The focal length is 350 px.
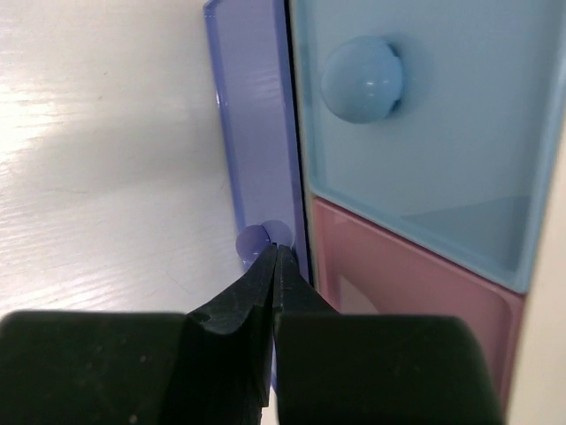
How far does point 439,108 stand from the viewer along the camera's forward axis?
80 millimetres

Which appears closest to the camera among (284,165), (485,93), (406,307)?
(485,93)

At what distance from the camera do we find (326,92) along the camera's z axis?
85 mm

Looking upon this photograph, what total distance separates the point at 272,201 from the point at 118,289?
0.10 m

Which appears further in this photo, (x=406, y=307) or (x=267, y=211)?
(x=267, y=211)

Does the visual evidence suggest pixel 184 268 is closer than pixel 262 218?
No

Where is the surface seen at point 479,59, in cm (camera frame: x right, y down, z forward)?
(3.9, -3.1, 7.0)

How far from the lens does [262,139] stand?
6.08 inches

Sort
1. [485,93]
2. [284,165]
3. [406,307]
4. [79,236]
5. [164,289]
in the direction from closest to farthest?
[485,93] < [406,307] < [284,165] < [79,236] < [164,289]

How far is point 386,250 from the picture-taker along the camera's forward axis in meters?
0.11

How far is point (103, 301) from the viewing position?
18.1cm

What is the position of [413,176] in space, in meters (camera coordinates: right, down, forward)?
(0.032, -0.009, 0.092)

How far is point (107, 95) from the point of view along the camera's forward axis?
156mm

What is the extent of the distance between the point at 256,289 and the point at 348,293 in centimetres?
4.9

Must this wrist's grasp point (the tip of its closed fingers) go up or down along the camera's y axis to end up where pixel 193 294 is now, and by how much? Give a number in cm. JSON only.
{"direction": "down", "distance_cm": 3.0}

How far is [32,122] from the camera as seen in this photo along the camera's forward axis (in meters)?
0.15

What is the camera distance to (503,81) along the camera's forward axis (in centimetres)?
6.7

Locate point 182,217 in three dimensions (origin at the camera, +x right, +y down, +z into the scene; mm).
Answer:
(-58, 4, 187)

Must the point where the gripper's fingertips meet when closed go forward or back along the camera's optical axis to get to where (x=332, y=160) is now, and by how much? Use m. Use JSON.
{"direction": "back", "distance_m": 0.029}

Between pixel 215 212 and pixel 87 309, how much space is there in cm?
8.2

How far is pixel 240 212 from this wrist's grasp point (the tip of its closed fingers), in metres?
0.05

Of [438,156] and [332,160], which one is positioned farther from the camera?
[332,160]

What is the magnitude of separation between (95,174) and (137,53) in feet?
0.20

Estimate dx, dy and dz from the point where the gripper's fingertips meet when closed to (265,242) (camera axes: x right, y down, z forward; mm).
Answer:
(-6, -3, 20)

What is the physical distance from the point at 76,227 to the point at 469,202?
16.8 centimetres

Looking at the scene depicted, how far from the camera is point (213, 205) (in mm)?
192

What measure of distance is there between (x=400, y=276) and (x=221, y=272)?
0.415 ft
